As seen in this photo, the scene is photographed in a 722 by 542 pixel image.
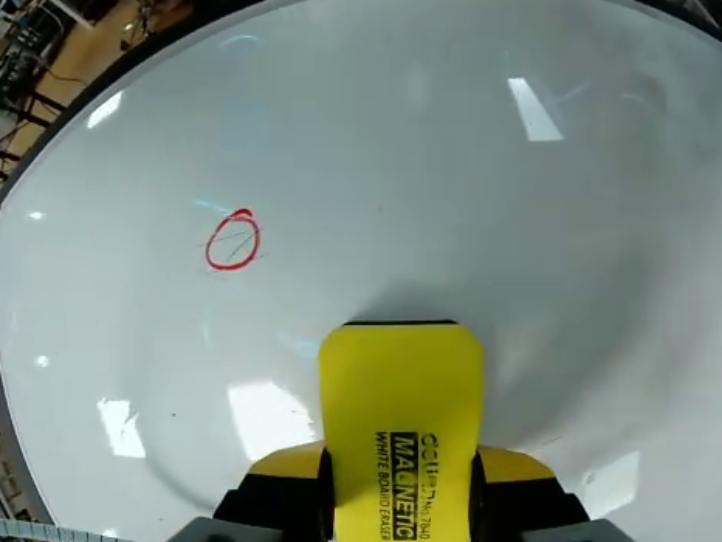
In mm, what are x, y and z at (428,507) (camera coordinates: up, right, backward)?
(-70, 18, -77)

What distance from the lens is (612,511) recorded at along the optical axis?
0.302 ft

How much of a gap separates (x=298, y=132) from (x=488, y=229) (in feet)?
0.289

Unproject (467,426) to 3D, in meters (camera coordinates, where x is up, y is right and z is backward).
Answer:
(-0.044, 0.029, -0.081)

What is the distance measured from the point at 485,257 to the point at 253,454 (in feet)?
0.419

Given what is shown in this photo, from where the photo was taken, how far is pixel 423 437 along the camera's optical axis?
0.081 meters

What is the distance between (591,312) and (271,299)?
0.419 feet

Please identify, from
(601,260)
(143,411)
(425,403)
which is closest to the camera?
(425,403)

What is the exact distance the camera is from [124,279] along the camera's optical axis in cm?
14.1

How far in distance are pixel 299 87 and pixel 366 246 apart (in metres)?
0.083

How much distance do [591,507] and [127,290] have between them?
0.844 feet

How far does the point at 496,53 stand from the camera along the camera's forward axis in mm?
120

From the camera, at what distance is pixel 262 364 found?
0.124 m

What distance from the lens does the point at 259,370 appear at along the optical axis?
0.408 ft

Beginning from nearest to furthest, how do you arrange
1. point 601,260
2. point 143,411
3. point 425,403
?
point 425,403 < point 601,260 < point 143,411

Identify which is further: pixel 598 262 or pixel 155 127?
pixel 155 127

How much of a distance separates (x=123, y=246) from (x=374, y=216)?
0.136m

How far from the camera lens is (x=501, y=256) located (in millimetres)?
113

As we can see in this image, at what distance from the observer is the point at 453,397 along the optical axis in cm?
8.3

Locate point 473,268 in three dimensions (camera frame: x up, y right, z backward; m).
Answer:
(0.001, 0.041, -0.115)

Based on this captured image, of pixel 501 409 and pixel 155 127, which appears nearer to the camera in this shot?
pixel 501 409

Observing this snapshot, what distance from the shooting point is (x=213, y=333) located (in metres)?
0.129

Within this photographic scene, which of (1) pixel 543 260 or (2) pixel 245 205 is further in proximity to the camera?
(2) pixel 245 205
